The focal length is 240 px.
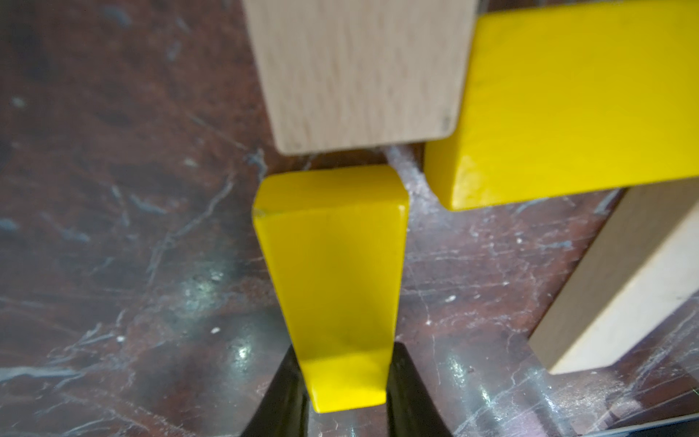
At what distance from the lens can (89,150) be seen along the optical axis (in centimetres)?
4.9

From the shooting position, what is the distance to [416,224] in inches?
2.71

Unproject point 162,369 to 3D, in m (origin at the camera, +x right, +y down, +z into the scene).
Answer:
(-0.073, 0.056, 0.096)

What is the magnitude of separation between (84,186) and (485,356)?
0.157 m

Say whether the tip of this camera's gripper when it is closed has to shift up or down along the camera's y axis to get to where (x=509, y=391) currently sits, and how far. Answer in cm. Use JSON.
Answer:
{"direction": "down", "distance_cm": 5.0}

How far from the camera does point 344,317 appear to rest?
0.063m

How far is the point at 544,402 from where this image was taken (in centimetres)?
17.2

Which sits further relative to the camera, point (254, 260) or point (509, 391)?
point (509, 391)

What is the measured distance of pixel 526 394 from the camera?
0.517 ft

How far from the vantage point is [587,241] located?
81 mm

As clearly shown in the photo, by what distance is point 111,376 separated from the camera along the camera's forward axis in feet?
0.309

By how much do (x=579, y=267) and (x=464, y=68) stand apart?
91 millimetres

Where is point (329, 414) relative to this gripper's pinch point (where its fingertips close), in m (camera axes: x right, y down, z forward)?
(-0.011, 0.055, 0.045)

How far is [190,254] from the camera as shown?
6.6cm

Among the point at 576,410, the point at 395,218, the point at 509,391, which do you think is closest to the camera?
the point at 395,218

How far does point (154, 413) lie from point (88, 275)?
0.295 feet

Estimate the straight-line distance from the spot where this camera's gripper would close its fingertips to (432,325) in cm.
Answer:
3.5

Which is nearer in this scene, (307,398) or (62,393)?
(307,398)

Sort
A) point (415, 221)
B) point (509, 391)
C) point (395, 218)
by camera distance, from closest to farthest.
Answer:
point (395, 218), point (415, 221), point (509, 391)

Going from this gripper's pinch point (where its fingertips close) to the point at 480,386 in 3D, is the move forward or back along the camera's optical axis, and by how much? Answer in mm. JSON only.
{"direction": "forward", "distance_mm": 45}

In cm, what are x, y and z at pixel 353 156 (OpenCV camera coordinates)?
(0.1, -1.3, 5.6)

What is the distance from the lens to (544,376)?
14.3 centimetres

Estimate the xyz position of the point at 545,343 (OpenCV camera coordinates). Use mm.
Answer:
(84, 50, 104)

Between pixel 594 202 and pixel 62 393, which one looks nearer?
pixel 594 202

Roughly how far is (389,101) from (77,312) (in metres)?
0.104
